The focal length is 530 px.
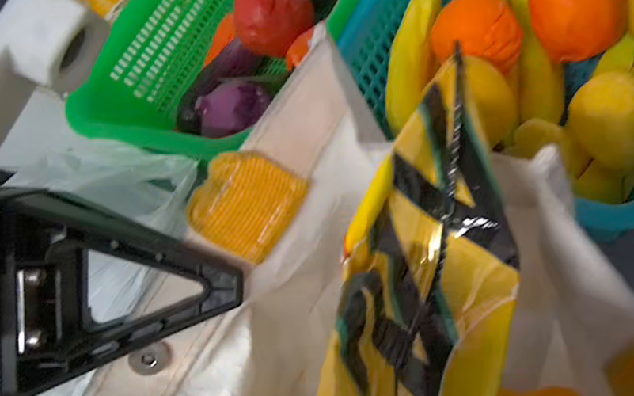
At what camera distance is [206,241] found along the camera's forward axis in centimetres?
24.5

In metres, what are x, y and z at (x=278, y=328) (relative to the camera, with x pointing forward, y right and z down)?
(0.260, -0.015, 0.056)

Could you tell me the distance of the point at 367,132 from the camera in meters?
0.251

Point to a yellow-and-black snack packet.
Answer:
(423, 270)

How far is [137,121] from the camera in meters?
0.585

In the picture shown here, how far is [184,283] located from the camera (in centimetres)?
24.3

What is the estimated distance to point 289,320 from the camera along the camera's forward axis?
0.262m

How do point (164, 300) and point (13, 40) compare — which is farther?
point (164, 300)

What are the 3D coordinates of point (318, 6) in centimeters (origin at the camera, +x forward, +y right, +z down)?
(58.6, 0.9, -18.7)

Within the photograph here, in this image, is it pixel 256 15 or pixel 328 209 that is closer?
pixel 328 209

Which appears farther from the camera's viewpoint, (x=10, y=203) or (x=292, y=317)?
(x=292, y=317)

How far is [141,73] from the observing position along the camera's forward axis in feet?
1.949

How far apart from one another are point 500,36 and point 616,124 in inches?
4.29

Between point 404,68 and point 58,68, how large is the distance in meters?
0.246

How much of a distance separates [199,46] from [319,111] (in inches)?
16.33

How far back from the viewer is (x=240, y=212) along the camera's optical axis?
9.60 inches

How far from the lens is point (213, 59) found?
1.901 ft

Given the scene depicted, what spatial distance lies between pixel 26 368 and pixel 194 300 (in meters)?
0.056
